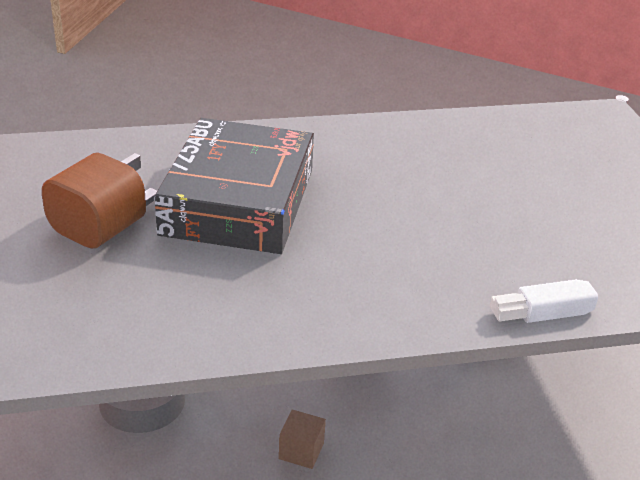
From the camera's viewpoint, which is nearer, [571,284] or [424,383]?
[571,284]

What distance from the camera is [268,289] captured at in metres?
0.486

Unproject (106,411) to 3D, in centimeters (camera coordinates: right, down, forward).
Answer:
(-12.9, 10.3, 57.6)

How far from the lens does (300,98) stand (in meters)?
3.376

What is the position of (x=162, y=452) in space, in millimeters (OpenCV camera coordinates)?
(-93, 126, 566)

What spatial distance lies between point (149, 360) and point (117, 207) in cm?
9.5

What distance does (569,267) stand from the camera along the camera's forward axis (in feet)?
1.684

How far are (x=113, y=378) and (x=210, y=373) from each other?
4.3 cm

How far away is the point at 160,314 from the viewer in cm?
46.7

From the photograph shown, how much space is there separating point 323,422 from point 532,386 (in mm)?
151

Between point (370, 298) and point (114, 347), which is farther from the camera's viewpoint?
point (370, 298)

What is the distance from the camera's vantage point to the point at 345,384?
2.028ft

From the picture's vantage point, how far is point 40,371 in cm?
43.2

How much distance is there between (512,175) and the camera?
58.5 centimetres

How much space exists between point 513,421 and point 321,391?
12.2 cm

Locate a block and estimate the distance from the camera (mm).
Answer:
(301, 439), 551 mm

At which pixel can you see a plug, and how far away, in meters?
(546, 301), 0.469 meters

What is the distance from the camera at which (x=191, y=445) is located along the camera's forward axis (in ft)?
1.873

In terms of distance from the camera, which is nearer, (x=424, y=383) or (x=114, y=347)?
(x=114, y=347)
